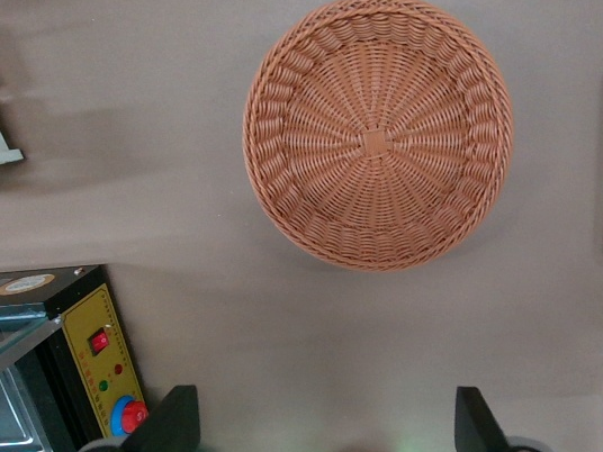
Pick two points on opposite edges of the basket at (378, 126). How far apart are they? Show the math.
Physical size ~ 28.5 cm
Edge pixels: (245, 125), (511, 140)
Apparent size = sqrt((511 - 245)**2 + (140 - 125)**2) = 266 px
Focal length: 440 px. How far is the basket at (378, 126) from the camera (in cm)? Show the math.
Distance from the camera = focal length * physical size / apparent size = 440 * 28.5 / 266 = 47.1 cm
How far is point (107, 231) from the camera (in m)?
0.573
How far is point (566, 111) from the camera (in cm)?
51.0
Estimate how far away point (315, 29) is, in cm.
43.8
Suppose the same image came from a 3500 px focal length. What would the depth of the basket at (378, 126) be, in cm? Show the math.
Distance from the camera = focal length * physical size / apparent size = 3500 * 28.5 / 266 = 375.0 cm
